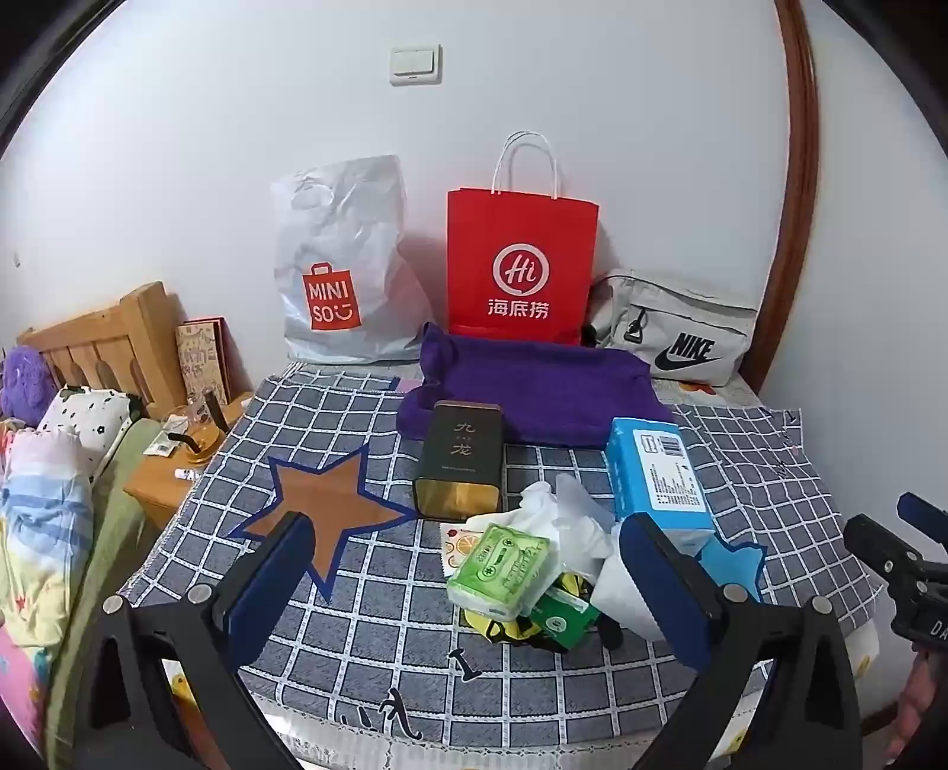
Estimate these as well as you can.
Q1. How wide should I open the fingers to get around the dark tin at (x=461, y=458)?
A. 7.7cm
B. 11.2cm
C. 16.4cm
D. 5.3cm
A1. A. 7.7cm

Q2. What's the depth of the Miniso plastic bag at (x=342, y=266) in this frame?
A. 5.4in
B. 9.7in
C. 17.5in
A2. C. 17.5in

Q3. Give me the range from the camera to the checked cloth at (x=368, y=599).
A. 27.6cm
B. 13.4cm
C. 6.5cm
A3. A. 27.6cm

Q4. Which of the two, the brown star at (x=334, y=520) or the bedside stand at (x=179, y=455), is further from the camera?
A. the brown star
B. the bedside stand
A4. B. the bedside stand

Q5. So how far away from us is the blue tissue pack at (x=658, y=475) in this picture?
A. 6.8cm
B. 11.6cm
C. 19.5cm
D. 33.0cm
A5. D. 33.0cm

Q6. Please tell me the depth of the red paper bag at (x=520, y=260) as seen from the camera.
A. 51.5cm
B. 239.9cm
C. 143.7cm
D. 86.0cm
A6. A. 51.5cm

